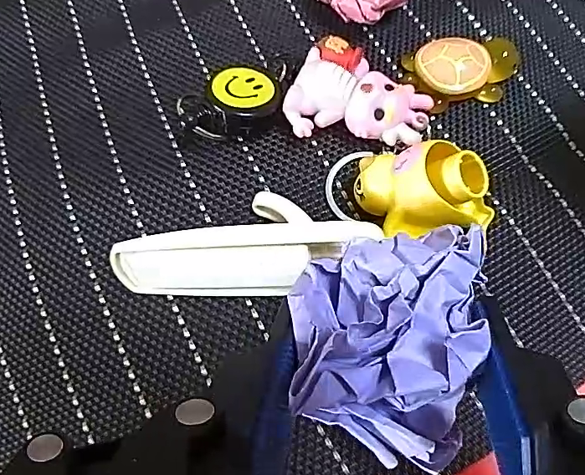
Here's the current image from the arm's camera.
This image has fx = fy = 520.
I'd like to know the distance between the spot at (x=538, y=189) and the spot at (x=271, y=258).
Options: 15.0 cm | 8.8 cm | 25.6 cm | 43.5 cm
8.8 cm
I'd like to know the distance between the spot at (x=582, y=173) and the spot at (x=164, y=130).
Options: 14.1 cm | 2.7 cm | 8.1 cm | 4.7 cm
14.1 cm
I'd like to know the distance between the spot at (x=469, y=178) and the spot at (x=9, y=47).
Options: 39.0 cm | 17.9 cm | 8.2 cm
17.9 cm
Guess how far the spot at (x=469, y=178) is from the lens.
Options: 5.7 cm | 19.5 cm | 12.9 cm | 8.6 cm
12.9 cm
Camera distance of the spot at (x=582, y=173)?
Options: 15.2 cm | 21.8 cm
15.2 cm
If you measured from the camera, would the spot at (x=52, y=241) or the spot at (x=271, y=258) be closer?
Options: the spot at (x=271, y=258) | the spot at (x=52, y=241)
the spot at (x=271, y=258)
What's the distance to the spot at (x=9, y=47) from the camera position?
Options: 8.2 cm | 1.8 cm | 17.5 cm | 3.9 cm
17.5 cm
